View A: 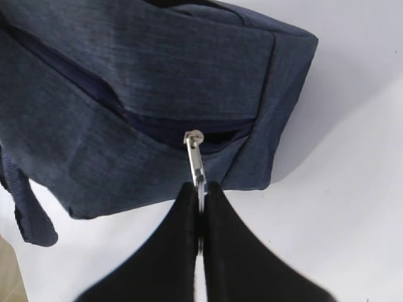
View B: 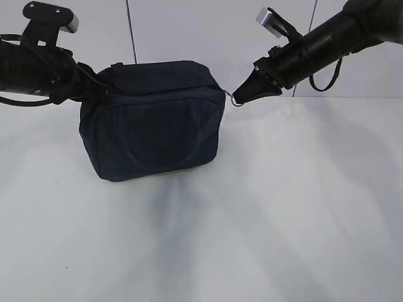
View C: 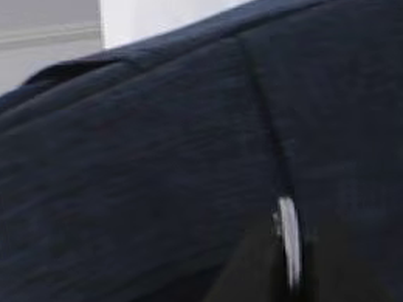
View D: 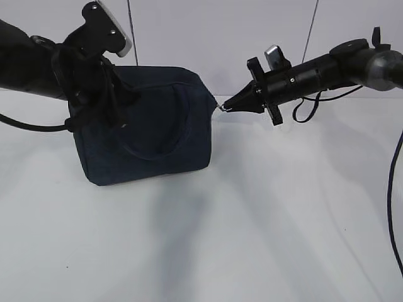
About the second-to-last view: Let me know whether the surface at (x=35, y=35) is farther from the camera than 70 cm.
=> yes
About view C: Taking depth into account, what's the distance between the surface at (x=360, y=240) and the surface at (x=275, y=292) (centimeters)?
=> 10.1
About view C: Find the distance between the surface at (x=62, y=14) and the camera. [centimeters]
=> 150.7
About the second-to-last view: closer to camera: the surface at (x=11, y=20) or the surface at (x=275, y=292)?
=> surface at (x=275, y=292)
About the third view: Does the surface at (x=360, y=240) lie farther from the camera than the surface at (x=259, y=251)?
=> yes
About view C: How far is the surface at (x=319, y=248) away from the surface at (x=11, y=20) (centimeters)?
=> 145.1
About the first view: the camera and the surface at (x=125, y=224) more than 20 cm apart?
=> yes
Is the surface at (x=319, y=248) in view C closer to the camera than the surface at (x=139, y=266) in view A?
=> no
